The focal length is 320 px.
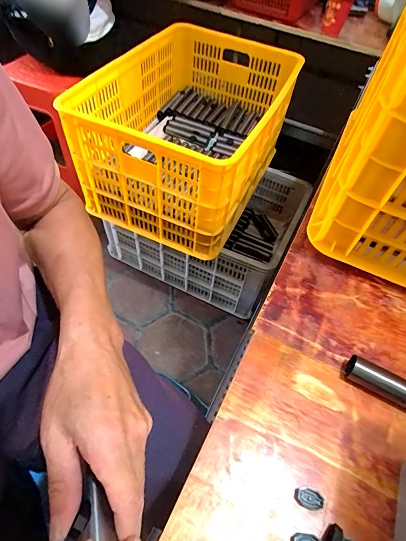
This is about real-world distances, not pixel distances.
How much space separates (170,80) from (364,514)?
46.06 inches

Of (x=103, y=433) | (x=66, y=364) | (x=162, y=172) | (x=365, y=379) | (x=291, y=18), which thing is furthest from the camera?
(x=291, y=18)

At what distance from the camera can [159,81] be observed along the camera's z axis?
3.336 ft

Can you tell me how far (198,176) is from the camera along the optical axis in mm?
643

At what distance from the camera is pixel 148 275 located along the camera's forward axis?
3.772ft

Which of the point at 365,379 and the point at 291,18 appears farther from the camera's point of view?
the point at 291,18

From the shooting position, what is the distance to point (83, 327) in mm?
272

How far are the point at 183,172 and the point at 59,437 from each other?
544mm

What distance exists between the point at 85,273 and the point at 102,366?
0.107 m

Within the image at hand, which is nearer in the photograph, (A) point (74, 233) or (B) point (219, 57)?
(A) point (74, 233)

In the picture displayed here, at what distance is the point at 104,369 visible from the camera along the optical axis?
25.4 centimetres

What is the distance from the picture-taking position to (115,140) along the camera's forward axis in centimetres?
67.3

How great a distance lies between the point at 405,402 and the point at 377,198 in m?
0.210

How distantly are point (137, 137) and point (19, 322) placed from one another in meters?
0.428

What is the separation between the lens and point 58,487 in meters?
0.211

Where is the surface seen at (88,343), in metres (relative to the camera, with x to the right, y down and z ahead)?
(-0.095, 0.061, 0.267)

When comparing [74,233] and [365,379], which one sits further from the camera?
[74,233]

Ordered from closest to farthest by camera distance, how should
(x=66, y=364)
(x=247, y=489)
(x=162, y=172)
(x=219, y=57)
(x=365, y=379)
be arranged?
(x=66, y=364) < (x=247, y=489) < (x=365, y=379) < (x=162, y=172) < (x=219, y=57)

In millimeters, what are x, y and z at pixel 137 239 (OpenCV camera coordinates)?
(-212, -100, 1032)

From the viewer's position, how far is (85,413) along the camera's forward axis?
221 millimetres

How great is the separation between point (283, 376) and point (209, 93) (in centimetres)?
102.7

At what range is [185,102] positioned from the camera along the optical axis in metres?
1.083

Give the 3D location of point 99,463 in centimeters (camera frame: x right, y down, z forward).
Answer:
(-6.8, 12.6, 20.8)
